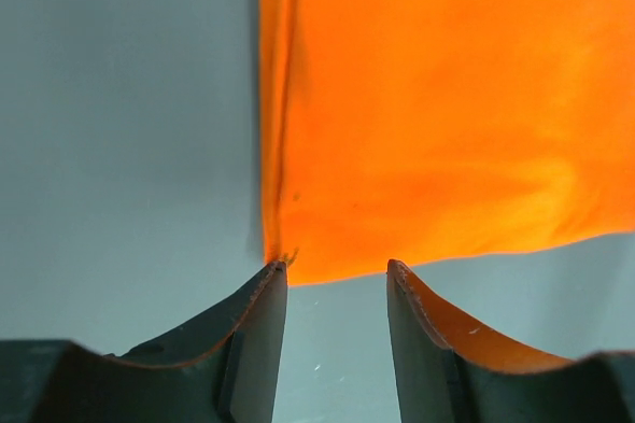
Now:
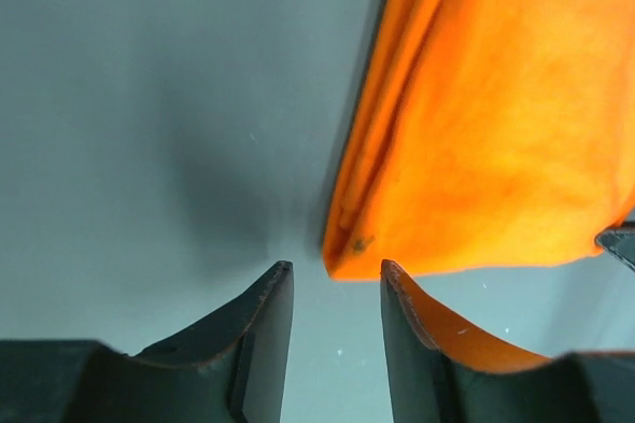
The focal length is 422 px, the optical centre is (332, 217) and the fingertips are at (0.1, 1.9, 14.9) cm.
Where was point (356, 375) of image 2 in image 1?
[337, 389]
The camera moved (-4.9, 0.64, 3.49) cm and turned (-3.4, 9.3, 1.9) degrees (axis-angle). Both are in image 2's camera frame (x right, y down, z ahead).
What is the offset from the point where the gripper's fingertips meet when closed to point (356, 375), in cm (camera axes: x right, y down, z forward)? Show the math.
Same point in image 1: (337, 389)
Lens distortion: small
Corrected for the turn = (337, 389) rotated by (3.4, -9.3, -1.9) degrees = (274, 363)
Parallax in x = 274 - 356 = -82 px
Pixels from centre = 274 - 332 = -58 px
Depth = (focal length × move right - pixels from centre × move ahead) / parallax = (422 × (-4.9) - (-58) × 3.49) / (-82) = (-2067.8 - (-202.42)) / (-82) = -1865.38 / (-82) = 22.7 cm
Right of the camera = (x - centre x) × depth / focal length = (356 - 332) × 22.7 / 422 = 1.3 cm
Down from the camera = (y - centre y) × depth / focal length = (375 - 217) × 22.7 / 422 = 8.5 cm
Offset = (right, down, depth) - fingertips = (1.3, 8.5, 22.7) - (0.1, 1.9, 14.9) = (1.2, 6.6, 7.8) cm
Is that point where the fingertips would close? no
